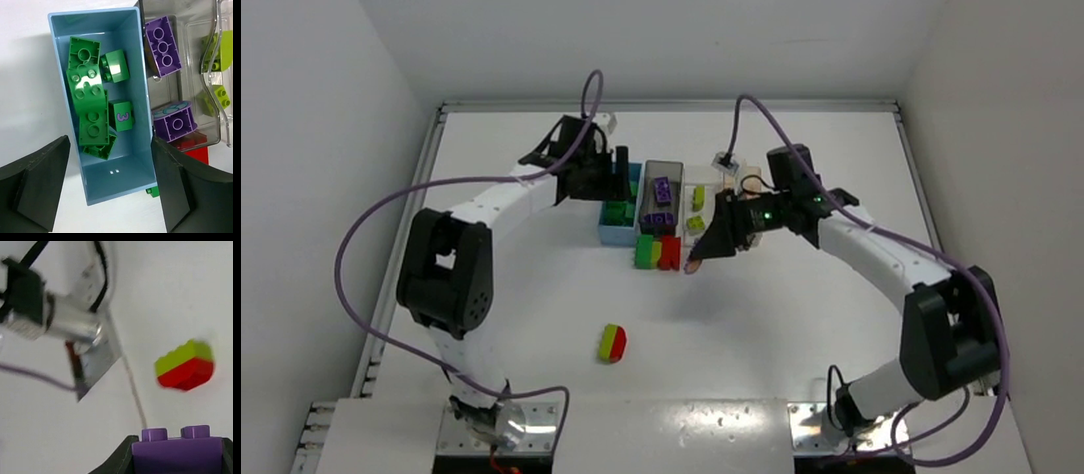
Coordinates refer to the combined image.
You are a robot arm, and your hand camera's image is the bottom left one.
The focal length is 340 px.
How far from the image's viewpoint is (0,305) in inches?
17.96

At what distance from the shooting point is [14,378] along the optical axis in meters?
0.830

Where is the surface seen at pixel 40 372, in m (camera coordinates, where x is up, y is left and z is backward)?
(-0.031, 0.147, -0.714)

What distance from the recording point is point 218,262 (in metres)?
0.383

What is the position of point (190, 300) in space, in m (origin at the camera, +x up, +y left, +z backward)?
(0.069, -0.089, -0.409)

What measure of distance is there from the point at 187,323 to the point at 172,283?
0.065 meters

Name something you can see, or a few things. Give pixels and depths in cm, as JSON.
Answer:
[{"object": "purple lego", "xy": [177, 465], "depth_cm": 11.6}]

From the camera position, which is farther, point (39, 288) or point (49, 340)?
point (49, 340)

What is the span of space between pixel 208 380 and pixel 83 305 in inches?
10.24

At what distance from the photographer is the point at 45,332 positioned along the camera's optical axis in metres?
0.522

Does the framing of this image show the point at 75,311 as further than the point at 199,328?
Yes

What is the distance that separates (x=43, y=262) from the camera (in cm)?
78.5

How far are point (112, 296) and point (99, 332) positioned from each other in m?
0.061

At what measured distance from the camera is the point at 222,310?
1.200ft

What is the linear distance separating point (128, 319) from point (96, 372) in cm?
9.7

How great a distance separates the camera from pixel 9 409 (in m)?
0.821

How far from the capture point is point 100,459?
0.497m

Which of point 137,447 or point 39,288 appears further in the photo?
point 39,288
